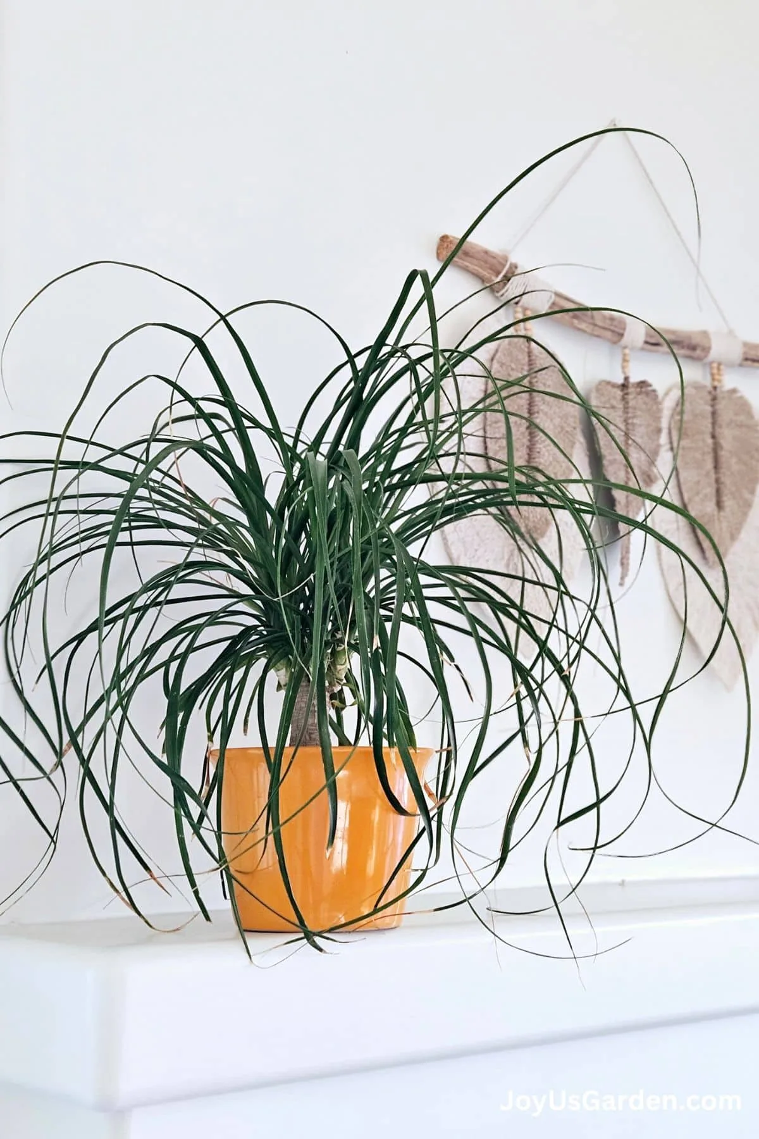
**Compute the depth of the plant stem in camera coordinates.**
roughly 4.4 feet

**Between the plant stem located at (304, 719) and the orange ceramic pot located at (306, 838), what's the distance?**
roughly 0.3 feet

**Depth to the orange ceramic pot, please.**
roughly 4.3 feet

**Please report the distance between the lens and the point at (201, 14).**
roughly 5.2 feet

**I want to know how far the point at (305, 812) is from the camera.**
roughly 4.3 feet

**If I'm looking through this camera, how far away is the point at (475, 955)?**
roughly 4.4 feet

**Depth reading at the point at (21, 205)?**
roughly 4.9 feet

